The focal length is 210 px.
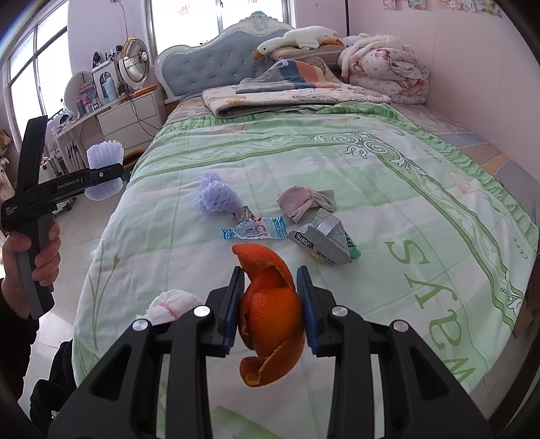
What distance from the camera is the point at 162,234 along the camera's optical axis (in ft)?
0.88

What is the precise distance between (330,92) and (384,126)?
0.42m

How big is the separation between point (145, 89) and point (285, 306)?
76.36 inches

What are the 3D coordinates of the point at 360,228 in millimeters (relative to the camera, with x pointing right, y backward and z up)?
(120, -261, -12)

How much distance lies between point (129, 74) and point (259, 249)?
190.9 centimetres

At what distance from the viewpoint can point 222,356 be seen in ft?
0.20

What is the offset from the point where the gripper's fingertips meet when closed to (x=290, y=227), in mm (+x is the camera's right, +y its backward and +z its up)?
(24, -143, 26)

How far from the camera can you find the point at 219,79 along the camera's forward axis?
1.54 meters

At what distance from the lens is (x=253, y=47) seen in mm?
1414

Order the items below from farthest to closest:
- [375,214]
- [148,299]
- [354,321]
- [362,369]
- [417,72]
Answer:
[417,72], [375,214], [148,299], [354,321], [362,369]

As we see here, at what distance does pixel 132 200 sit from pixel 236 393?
14.41 inches

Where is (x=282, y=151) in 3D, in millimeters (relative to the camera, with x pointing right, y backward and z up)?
(25, -445, 151)

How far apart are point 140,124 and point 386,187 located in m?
1.84

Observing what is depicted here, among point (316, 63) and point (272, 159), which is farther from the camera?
point (316, 63)

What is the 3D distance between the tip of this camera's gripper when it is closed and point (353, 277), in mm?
122

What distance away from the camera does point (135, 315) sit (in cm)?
17.7

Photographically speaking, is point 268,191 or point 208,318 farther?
point 268,191

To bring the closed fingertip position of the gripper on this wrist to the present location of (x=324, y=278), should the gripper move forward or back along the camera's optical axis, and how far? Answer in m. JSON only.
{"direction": "forward", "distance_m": 0.081}

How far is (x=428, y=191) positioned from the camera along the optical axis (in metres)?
0.32

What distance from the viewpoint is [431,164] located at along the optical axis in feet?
1.33

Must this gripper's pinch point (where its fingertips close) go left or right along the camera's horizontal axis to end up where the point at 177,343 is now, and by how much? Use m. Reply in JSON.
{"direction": "left", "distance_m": 0.033}

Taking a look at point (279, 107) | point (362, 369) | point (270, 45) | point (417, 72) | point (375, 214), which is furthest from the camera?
point (270, 45)

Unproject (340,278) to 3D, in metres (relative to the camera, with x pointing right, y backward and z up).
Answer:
(0.074, -0.209, -0.064)

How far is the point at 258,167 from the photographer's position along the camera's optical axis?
0.40 m

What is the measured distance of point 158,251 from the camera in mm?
246

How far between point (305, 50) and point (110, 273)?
5.820 feet

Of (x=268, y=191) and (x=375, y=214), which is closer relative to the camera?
(x=375, y=214)
